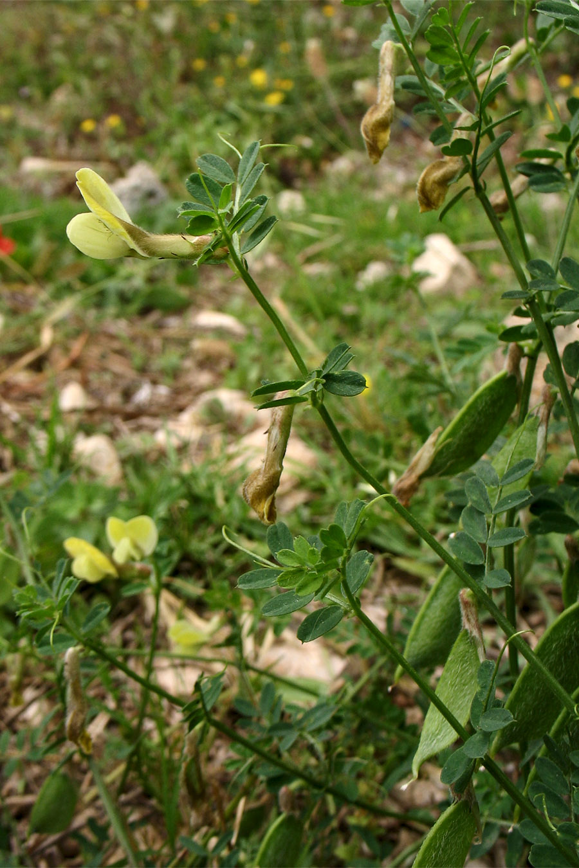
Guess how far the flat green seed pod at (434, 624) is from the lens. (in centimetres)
Approximately 22.8 centimetres

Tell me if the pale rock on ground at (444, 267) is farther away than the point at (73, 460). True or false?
True

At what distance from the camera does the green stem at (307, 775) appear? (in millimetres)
Approximately 260 millimetres

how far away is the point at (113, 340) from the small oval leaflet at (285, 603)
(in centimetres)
Approximately 42.0 centimetres

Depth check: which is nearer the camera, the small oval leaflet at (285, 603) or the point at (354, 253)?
The small oval leaflet at (285, 603)

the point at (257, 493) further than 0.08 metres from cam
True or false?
True

